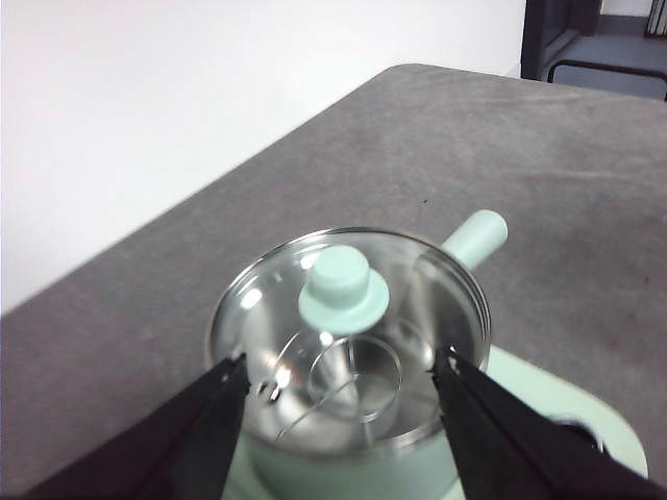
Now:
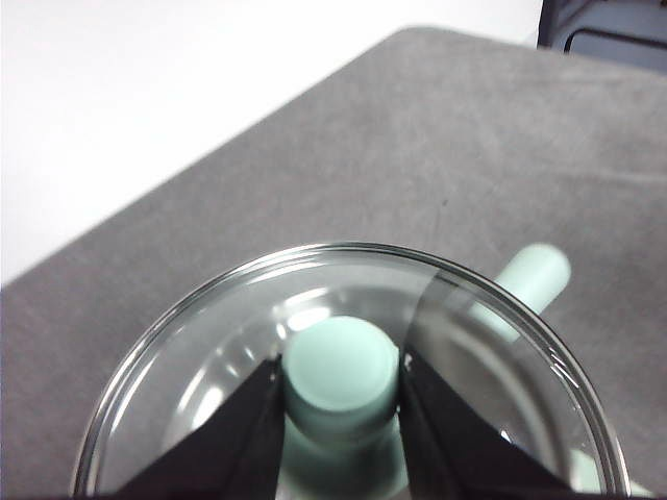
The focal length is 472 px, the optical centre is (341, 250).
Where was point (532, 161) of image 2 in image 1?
[499, 166]
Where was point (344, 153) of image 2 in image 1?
[341, 167]
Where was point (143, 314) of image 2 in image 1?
[178, 293]
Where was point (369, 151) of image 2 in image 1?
[363, 164]
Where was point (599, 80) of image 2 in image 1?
[559, 100]
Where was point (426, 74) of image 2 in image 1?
[411, 102]
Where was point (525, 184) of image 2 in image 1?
[493, 184]
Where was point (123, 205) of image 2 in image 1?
[157, 214]
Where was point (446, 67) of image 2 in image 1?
[429, 95]
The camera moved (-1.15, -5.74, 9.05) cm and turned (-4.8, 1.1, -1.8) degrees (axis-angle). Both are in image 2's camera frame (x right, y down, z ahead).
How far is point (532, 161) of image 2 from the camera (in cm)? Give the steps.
Match in image 1: (499, 166)
Lens distortion: small
Corrected for the turn = (499, 166) rotated by (4.8, -1.1, 1.8) degrees = (495, 130)
Disparity in x = 495 − 532 = -37 px
Pixels from centre = 495 − 341 = 154 px
Depth = (focal length × move right − pixels from centre × move ahead) ÷ disparity = (472 × (-1.15) − 154 × 9.05) ÷ (-37) = (-542.8 − 1393.7) ÷ (-37) = -1936.5 ÷ (-37) = 52.3 cm
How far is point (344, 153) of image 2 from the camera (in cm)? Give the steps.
Match in image 1: (341, 167)
Lens distortion: small
Corrected for the turn = (341, 167) rotated by (4.8, -1.1, 1.8) degrees = (335, 125)
Disparity in y = 125 − 153 = -28 px
Pixels from centre = 125 − 250 = -125 px
Depth = (focal length × move down − pixels from centre × move ahead) ÷ disparity = (472 × (-5.74) − (-125) × 9.05) ÷ (-28) = (-2709.28 − (-1131.25)) ÷ (-28) = -1578.03 ÷ (-28) = 56.4 cm
